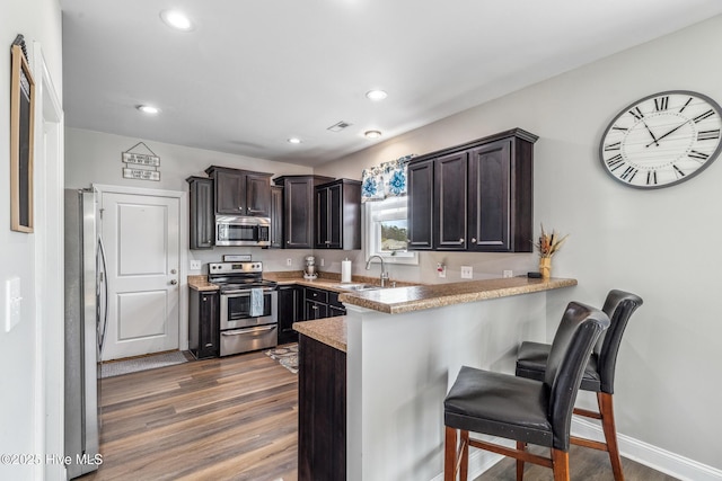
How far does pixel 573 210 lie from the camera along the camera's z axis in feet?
8.56

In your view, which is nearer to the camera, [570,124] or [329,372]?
[329,372]

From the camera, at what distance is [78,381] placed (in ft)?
6.94

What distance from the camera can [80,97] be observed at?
315 centimetres

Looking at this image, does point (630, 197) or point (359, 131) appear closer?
point (630, 197)

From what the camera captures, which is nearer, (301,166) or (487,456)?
(487,456)

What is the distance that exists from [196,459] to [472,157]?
9.60 ft

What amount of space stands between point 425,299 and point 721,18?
2.37m

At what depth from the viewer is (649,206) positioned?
225 cm

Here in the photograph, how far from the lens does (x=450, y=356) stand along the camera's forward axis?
1.95m

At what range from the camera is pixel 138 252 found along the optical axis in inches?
172

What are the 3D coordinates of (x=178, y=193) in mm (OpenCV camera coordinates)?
(-2404, -625, 4629)

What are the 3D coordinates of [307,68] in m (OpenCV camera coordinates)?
(-0.40, -1.29, 2.61)

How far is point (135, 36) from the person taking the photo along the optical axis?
2.22m

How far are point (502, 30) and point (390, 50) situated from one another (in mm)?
702

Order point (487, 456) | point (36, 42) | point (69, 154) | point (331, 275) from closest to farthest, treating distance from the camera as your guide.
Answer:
point (36, 42), point (487, 456), point (69, 154), point (331, 275)

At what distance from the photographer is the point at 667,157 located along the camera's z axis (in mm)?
2170

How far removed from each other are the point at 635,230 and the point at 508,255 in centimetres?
92

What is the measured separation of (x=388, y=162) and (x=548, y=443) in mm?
3376

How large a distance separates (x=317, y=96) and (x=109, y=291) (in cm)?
337

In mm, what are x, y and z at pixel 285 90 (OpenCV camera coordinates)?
(-640, -1281, 2994)

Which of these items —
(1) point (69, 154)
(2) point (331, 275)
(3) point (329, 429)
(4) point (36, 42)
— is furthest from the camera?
(2) point (331, 275)

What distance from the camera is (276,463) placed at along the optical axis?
7.33 ft
